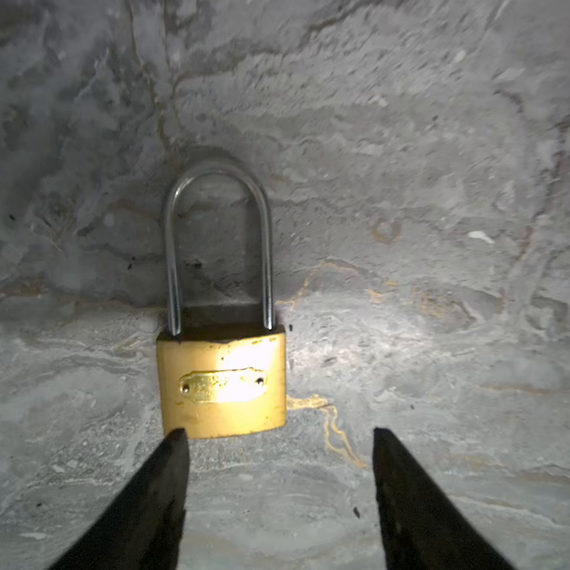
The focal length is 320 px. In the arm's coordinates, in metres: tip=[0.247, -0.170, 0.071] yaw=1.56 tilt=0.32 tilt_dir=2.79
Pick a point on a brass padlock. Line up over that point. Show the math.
Brass padlock: at (222, 385)
Going straight down, the gripper lands at: (267, 368)
Gap right in the picture ≈ -0.020 m
Gap up in the picture ≈ -0.006 m
Picture right, in the arm's axes = (cos(yaw), sin(yaw)) = (cos(1.56), sin(1.56)) = (0.011, 1.000)
Picture up, in the arm's axes = (-sin(yaw), cos(yaw)) = (-1.000, 0.011)
Move = gap right × picture right + gap up × picture up = -0.020 × (0.011, 1.000) + (-0.006) × (-1.000, 0.011) = (0.006, -0.020) m
New position = tip + move = (0.247, -0.170) + (0.006, -0.020) = (0.253, -0.190) m
Length of the move = √(0.006² + (-0.020)²) = 0.021 m
Already lined up (within 0.02 m)? 0.021 ≥ 0.02, so no
